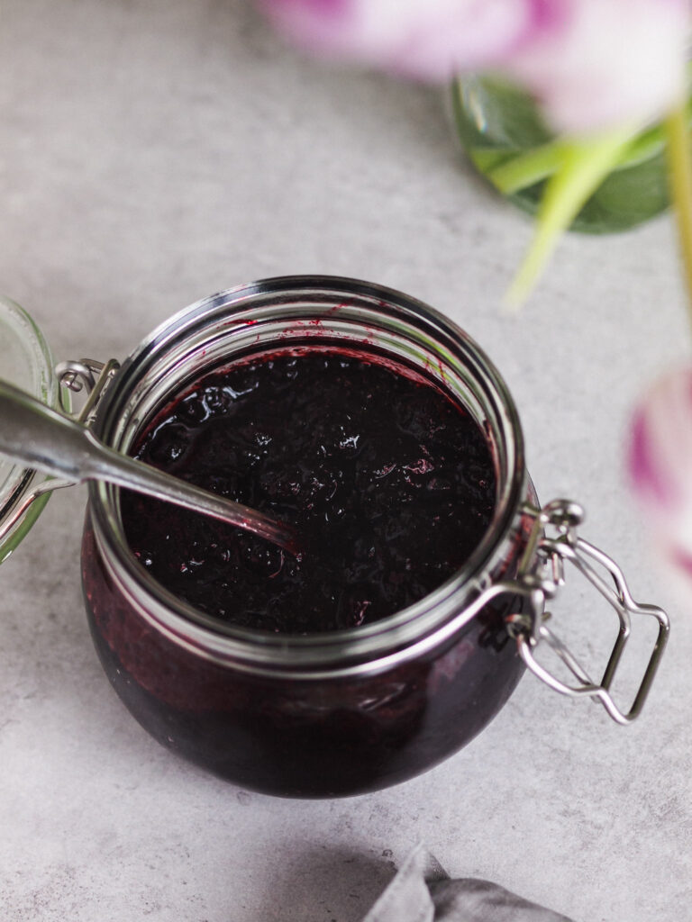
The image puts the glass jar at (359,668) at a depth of 32 centimetres.
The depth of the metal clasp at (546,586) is 32 centimetres.
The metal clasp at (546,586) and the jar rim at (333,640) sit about 5 centimetres from each other.
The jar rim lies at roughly 31 centimetres from the camera.
